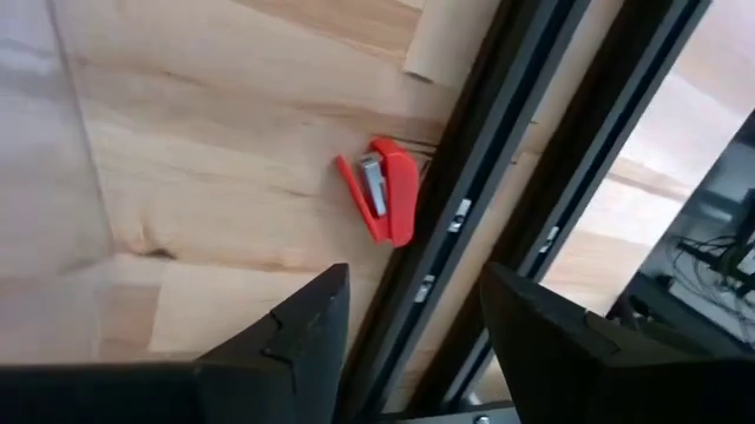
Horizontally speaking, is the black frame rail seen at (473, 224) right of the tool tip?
yes
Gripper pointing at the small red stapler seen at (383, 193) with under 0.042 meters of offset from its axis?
yes
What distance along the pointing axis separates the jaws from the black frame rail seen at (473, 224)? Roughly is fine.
The axial distance from the jaws to the black frame rail seen at (473, 224) is 0.05 meters.
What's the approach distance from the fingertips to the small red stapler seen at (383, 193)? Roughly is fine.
The along-axis distance from the fingertips to the small red stapler seen at (383, 193) works out to 0.04 meters.
